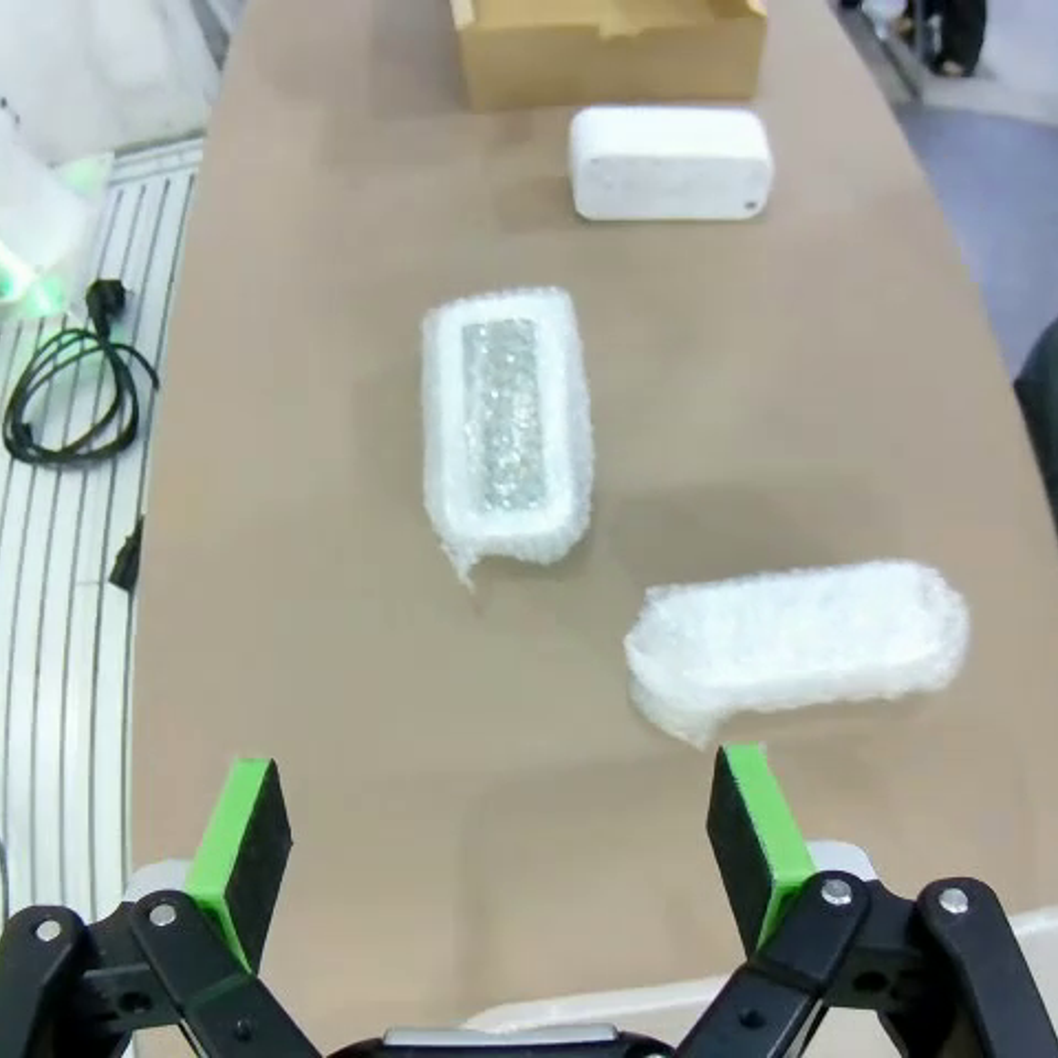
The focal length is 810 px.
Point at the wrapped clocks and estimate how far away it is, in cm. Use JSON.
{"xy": [508, 426], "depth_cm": 42.2}
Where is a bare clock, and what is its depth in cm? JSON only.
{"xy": [671, 166], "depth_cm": 48.1}
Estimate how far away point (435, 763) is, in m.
0.426
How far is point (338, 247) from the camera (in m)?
0.549
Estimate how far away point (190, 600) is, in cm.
46.9
